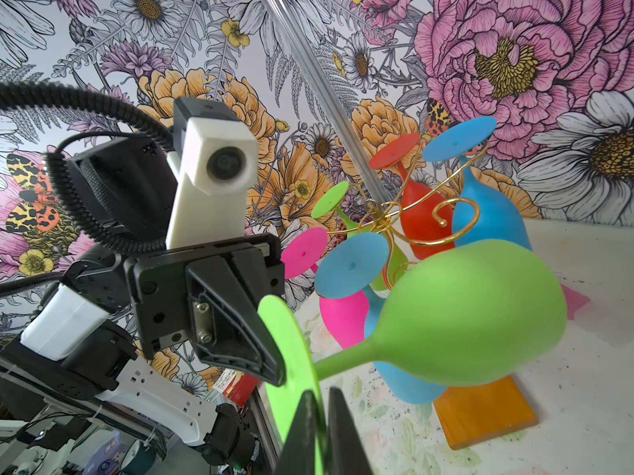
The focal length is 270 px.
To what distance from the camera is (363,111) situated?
0.819 metres

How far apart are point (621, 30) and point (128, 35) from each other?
0.881 meters

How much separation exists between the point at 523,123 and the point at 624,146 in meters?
0.144

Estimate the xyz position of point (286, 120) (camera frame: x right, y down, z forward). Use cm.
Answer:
(-9.2, -32.6, 81.4)

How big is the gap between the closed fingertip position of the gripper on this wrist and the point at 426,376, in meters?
0.070

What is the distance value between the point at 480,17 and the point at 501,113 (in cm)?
16.2

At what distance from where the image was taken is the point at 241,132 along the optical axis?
147 mm

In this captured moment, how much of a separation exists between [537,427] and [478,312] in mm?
369

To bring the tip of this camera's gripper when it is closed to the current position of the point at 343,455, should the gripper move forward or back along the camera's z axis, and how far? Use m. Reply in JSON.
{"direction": "back", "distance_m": 0.029}

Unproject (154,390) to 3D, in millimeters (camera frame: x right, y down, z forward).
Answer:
(-261, 230, 425)

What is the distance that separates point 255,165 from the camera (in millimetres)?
156

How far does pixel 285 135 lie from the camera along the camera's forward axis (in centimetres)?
82.0

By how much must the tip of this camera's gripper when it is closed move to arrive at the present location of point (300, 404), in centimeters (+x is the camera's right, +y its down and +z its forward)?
(-0.7, -0.5, -1.1)

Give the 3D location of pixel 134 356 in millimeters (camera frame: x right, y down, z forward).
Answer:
(-291, 177, 423)

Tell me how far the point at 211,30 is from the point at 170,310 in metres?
0.768

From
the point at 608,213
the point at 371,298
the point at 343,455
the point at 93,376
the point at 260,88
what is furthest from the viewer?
the point at 260,88

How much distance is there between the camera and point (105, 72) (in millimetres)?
619

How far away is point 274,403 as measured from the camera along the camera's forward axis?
133 millimetres

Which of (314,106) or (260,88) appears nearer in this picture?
(260,88)

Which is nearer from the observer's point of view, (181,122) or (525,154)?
(181,122)

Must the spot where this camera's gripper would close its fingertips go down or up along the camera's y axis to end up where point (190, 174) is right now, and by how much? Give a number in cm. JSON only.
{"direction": "up", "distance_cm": 8.5}

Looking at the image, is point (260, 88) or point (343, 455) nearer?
point (343, 455)

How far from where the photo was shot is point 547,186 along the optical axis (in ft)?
1.778

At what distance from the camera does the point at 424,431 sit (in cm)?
41.5

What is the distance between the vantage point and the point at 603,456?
0.963 feet

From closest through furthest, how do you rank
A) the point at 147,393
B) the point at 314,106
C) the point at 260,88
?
the point at 147,393 → the point at 260,88 → the point at 314,106

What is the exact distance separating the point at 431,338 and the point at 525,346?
0.166 feet
